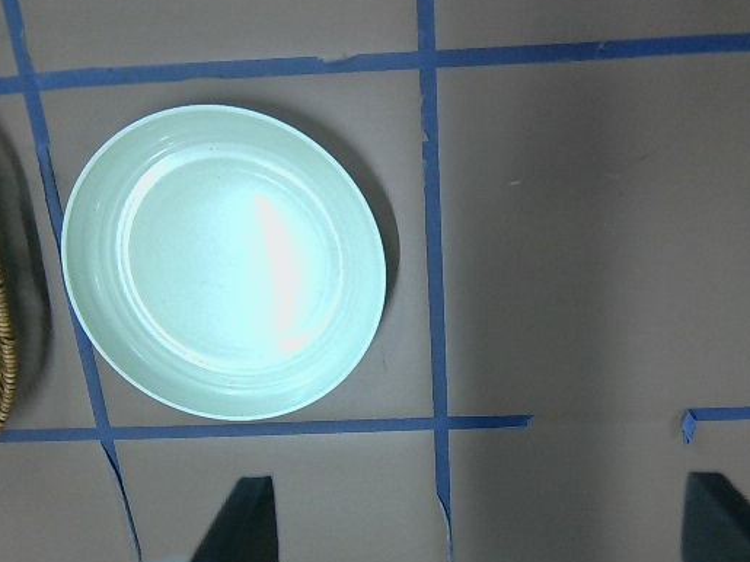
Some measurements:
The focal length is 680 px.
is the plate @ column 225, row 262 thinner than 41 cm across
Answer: yes
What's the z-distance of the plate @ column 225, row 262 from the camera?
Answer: 43.3 cm
